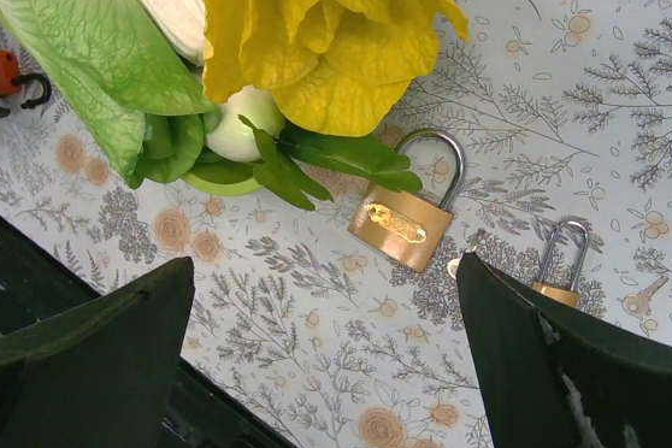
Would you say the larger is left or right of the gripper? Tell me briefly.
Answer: Measured against the claw, the larger lies right.
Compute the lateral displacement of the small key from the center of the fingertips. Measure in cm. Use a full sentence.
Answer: The side offset from the fingertips to the small key works out to 21 cm to the right.
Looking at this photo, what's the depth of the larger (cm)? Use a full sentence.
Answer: The estimated depth of the larger from the camera is 35 cm.
